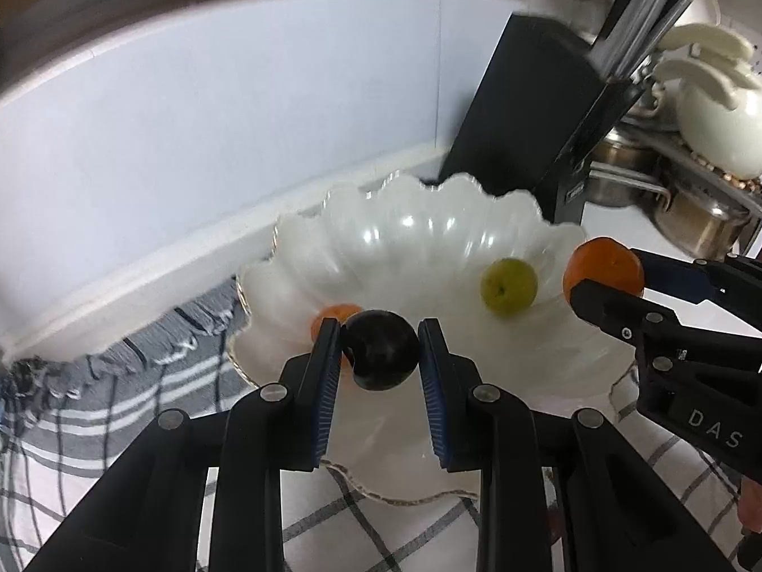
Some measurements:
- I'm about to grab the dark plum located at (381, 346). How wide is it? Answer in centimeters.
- Somewhere near 2.5 cm.
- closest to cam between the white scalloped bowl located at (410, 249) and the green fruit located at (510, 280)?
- The green fruit is nearer the lens.
